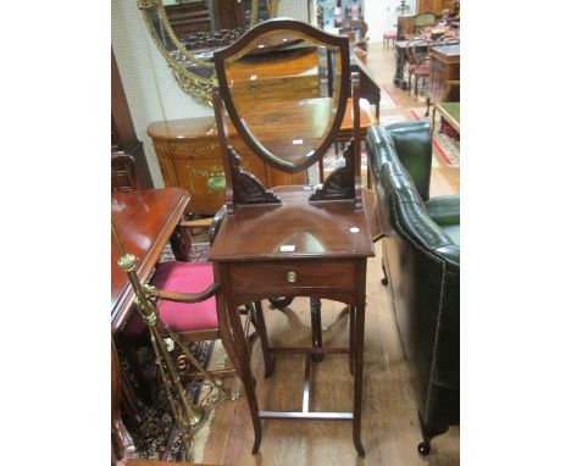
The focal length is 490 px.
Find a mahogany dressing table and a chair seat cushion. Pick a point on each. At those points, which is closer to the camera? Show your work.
Mahogany dressing table: at (293, 214), depth ≈ 155.7 cm
Chair seat cushion: at (181, 310), depth ≈ 190.2 cm
Comparison: 155.7 < 190.2
Answer: mahogany dressing table
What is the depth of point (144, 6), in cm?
284.2
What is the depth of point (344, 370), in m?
2.151
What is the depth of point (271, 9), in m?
2.778
